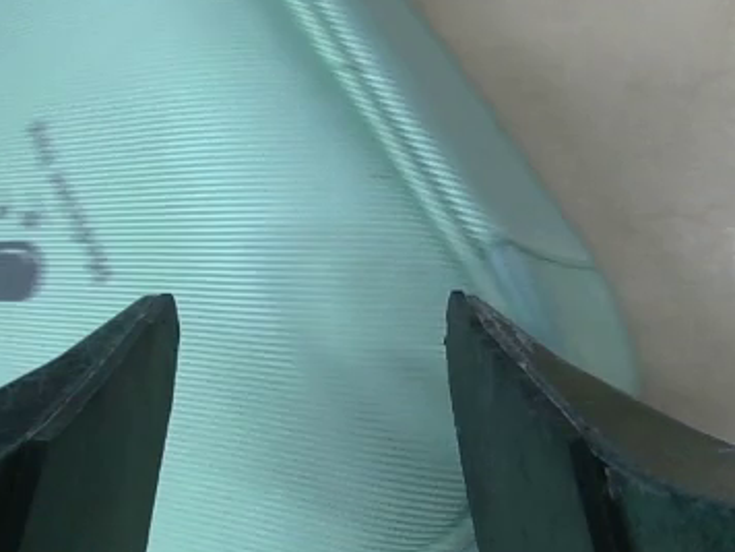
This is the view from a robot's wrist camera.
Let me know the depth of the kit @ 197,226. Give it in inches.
about 7.7 in
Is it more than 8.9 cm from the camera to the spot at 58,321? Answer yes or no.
yes
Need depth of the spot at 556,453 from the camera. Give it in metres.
about 0.084 m
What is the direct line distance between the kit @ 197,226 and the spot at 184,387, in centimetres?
about 3.9 cm
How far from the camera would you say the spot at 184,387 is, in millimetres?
about 197 mm
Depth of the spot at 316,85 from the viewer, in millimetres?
about 182 mm
